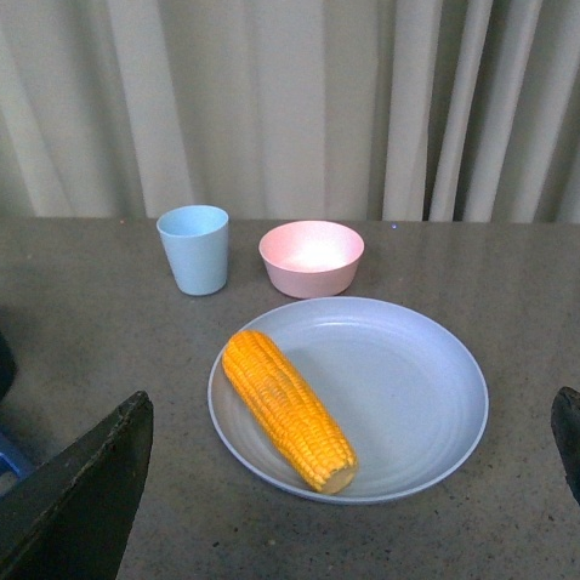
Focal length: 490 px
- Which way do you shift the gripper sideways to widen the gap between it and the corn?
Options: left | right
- right
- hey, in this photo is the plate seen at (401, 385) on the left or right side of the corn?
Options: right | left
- right
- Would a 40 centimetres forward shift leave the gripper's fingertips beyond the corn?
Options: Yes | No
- Yes
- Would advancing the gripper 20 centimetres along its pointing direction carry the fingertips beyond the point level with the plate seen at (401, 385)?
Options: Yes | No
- No
